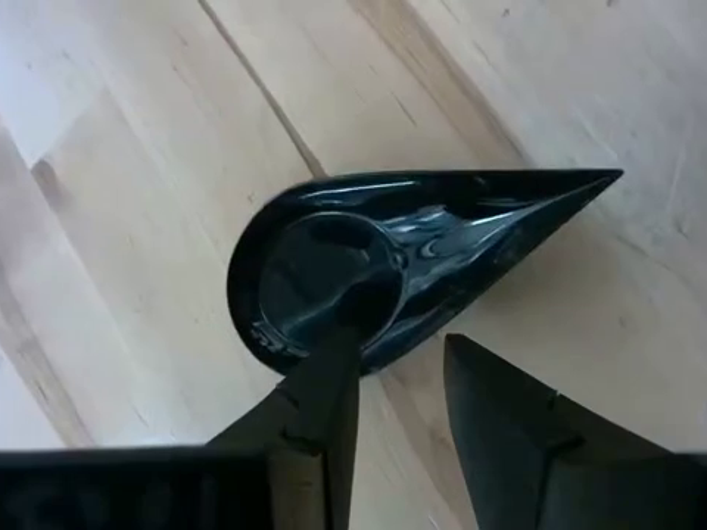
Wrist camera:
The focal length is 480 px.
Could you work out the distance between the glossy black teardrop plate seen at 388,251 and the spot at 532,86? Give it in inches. 2.1 in
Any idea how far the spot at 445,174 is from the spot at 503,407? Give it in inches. 1.9 in
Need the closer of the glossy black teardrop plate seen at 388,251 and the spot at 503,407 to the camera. the spot at 503,407
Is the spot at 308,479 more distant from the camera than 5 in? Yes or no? no
